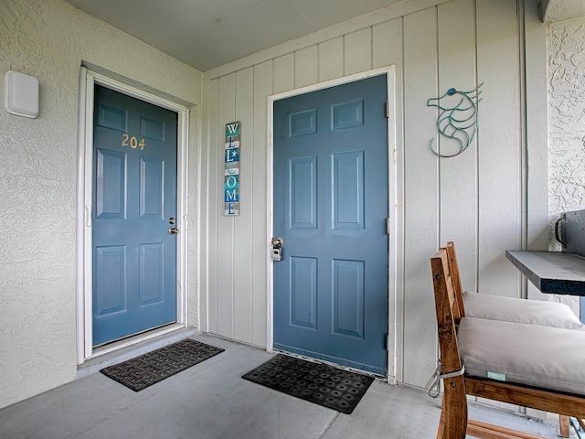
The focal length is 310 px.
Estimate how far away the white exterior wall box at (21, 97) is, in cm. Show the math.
Edge pixels: (21, 72), (21, 116)
Physical size ~ 25.8 cm
Size in the image = 116 - 72 = 44 px
Depth = focal length * physical size / size in the image = 310 * 25.8 / 44 = 181.8 cm
